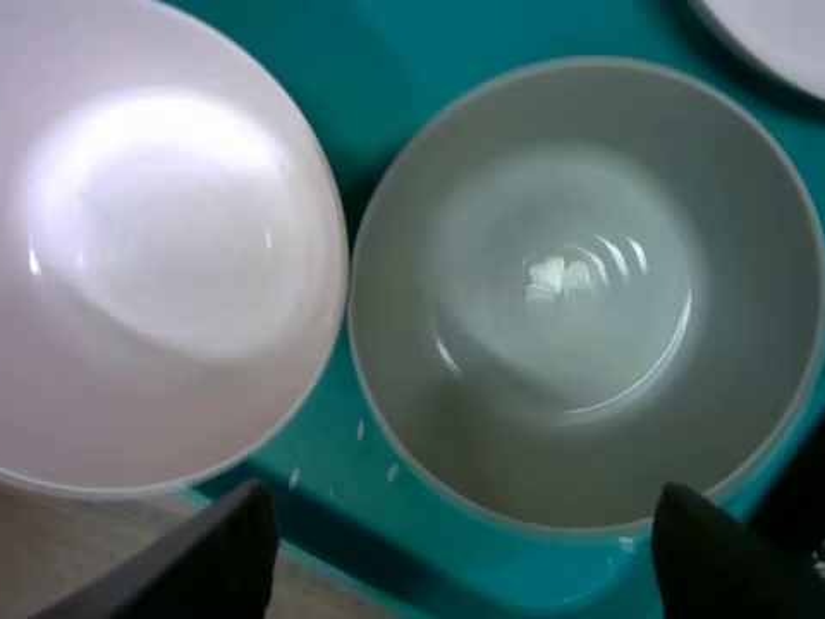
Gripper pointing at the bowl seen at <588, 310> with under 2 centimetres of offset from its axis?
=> No
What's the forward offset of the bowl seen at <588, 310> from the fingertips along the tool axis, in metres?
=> Around 0.097 metres
